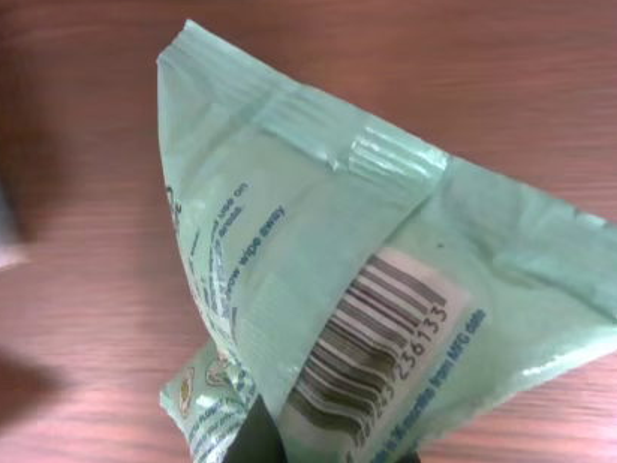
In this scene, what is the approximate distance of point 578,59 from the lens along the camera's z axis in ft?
0.393

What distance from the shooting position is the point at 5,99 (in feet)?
0.521

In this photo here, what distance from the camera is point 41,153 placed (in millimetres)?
162

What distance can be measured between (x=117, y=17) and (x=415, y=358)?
0.427 ft

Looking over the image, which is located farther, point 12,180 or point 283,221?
point 12,180

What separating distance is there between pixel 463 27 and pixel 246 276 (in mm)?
86

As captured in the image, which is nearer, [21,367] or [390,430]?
[390,430]

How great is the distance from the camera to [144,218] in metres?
0.161

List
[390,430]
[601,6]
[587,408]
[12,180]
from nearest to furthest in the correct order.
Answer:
1. [390,430]
2. [601,6]
3. [587,408]
4. [12,180]

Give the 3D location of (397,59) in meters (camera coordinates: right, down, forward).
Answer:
(0.024, -0.046, 0.129)

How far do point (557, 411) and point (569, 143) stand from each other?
0.083 metres

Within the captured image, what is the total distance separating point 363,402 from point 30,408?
18.1 centimetres

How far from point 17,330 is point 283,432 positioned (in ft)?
0.515

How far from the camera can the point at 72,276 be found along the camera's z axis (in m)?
0.174

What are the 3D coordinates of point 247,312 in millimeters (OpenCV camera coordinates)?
(-11, 14, 88)

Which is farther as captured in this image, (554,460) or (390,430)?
(554,460)

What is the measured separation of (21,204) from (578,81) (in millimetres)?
178

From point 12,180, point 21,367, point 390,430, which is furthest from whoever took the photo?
point 21,367

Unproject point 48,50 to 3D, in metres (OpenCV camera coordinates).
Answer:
(-0.080, -0.056, 0.151)

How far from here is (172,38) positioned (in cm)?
14.1

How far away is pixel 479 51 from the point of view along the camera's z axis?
0.407 ft

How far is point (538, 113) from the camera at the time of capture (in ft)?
0.412

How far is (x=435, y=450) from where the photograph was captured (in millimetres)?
163
